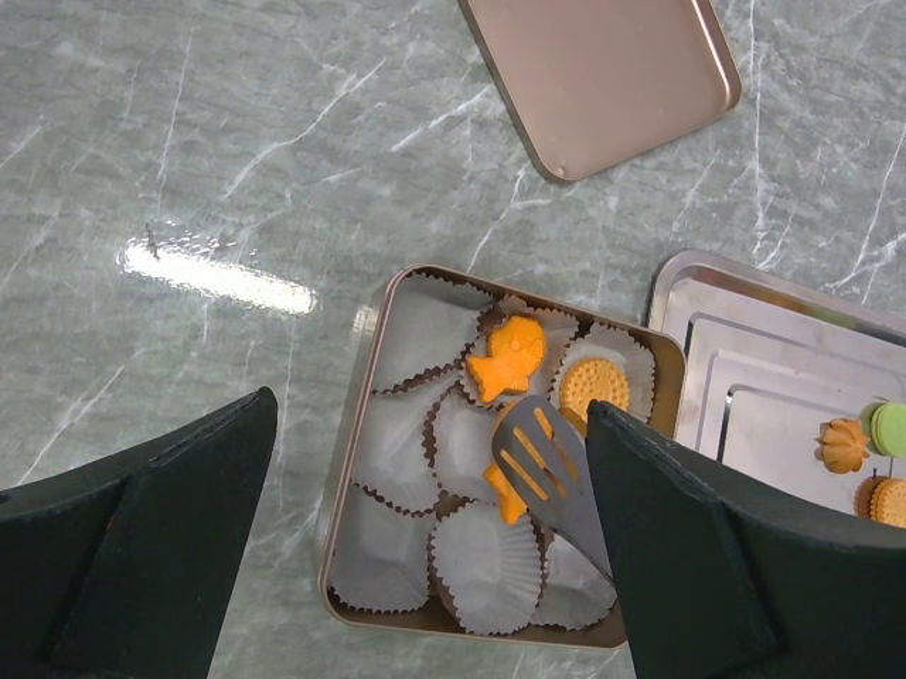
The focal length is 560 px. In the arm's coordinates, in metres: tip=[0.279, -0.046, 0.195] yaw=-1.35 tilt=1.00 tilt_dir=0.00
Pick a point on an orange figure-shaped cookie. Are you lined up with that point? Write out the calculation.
Orange figure-shaped cookie: at (517, 345)
Where the gripper would land if lowered straight down: (342, 398)
Gap right in the picture ≈ 0.102 m
Gap up in the picture ≈ 0.033 m
Picture right, in the arm's axes = (cos(yaw), sin(yaw)) = (cos(-1.35), sin(-1.35)) = (0.219, -0.976)
Picture up, in the arm's axes = (-sin(yaw), cos(yaw)) = (0.976, 0.219)
Move = gap right * picture right + gap up * picture up = 0.102 * (0.219, -0.976) + 0.033 * (0.976, 0.219) = (0.055, -0.092) m
New position = tip + move = (0.279, -0.046) + (0.055, -0.092) = (0.334, -0.138) m
Length of the move = sqrt(0.055^2 + (-0.092)^2) = 0.107 m
Lined up (within 0.02 m)? 0.107 >= 0.02, so no
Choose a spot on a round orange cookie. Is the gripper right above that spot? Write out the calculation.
Round orange cookie: at (596, 378)
Where the gripper would land if lowered straight down: (342, 398)
Gap right in the picture ≈ 0.159 m
Gap up in the picture ≈ 0.014 m
Picture right, in the arm's axes = (cos(yaw), sin(yaw)) = (cos(-1.35), sin(-1.35)) = (0.219, -0.976)
Picture up, in the arm's axes = (-sin(yaw), cos(yaw)) = (0.976, 0.219)
Move = gap right * picture right + gap up * picture up = 0.159 * (0.219, -0.976) + 0.014 * (0.976, 0.219) = (0.048, -0.152) m
New position = tip + move = (0.279, -0.046) + (0.048, -0.152) = (0.327, -0.198) m
Length of the move = sqrt(0.048^2 + (-0.152)^2) = 0.159 m
Lined up (within 0.02 m)? 0.159 >= 0.02, so no
